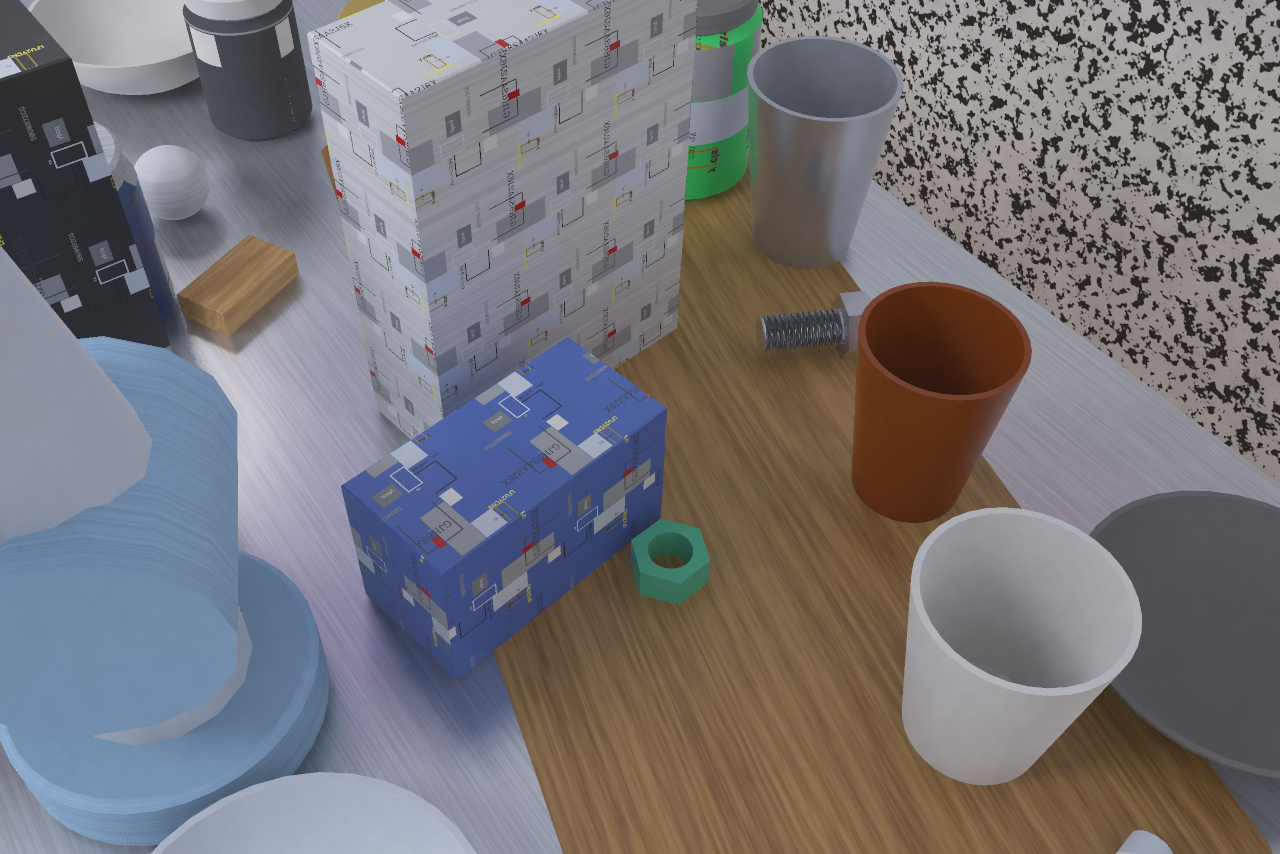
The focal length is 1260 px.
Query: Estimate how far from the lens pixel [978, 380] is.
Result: 58.9 centimetres
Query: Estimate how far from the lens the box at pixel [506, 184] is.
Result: 52.6 centimetres
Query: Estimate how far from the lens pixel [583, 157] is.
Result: 55.2 centimetres
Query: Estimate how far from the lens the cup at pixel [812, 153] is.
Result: 65.8 centimetres
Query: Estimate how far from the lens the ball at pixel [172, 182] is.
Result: 71.4 centimetres
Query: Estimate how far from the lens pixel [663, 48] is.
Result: 54.9 centimetres
